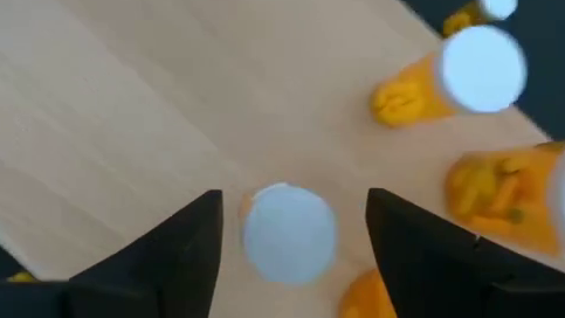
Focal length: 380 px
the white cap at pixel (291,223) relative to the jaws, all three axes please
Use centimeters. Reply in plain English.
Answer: The move is 0.1 centimetres to the left, 0.2 centimetres down and 0.7 centimetres back.
